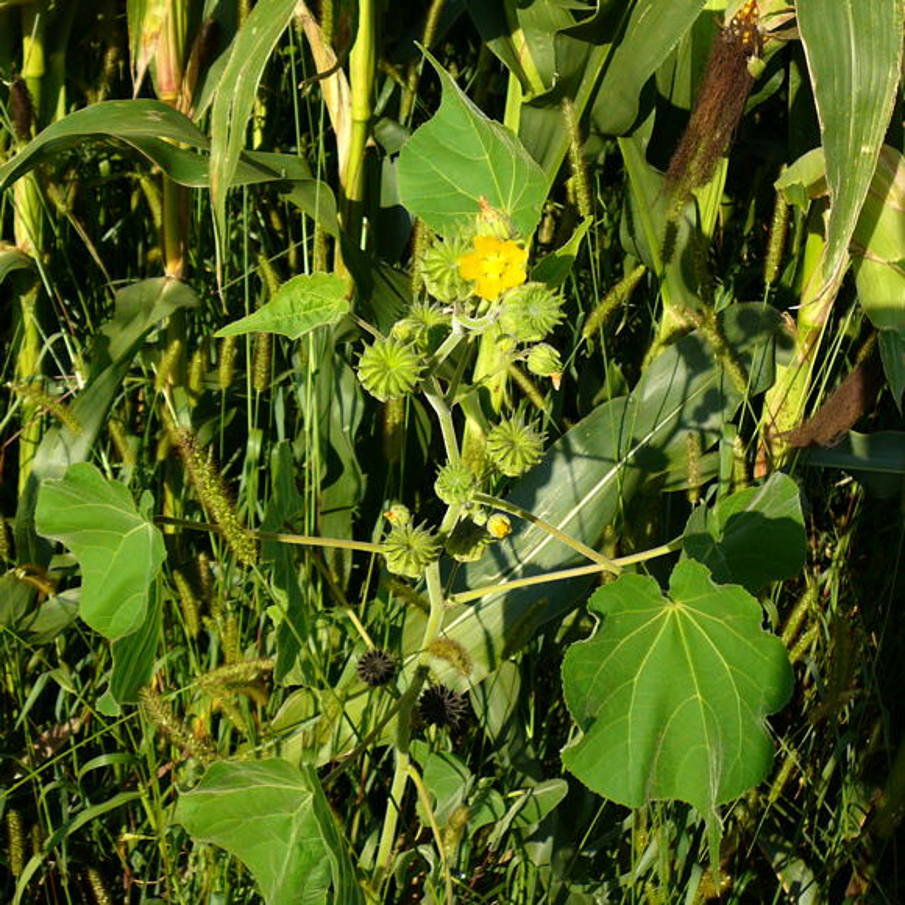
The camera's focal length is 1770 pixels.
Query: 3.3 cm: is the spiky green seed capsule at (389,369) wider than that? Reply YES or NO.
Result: NO
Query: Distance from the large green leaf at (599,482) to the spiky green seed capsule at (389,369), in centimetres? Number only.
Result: 20.7
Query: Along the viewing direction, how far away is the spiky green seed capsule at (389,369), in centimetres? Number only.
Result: 59.7
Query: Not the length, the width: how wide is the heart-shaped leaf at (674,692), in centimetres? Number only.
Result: 8.7
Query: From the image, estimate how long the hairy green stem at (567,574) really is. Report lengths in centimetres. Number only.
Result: 8.8
